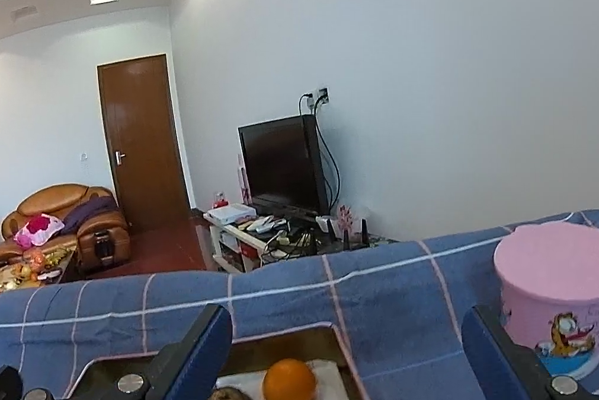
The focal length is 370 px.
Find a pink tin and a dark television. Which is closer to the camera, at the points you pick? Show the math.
Pink tin: at (566, 278), depth ≈ 19.0 cm
Dark television: at (279, 152), depth ≈ 174.3 cm
Compare the depths: 19.0 < 174.3
Answer: pink tin
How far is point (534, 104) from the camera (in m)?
0.857
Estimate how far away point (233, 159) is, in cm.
272.6
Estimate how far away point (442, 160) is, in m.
1.172
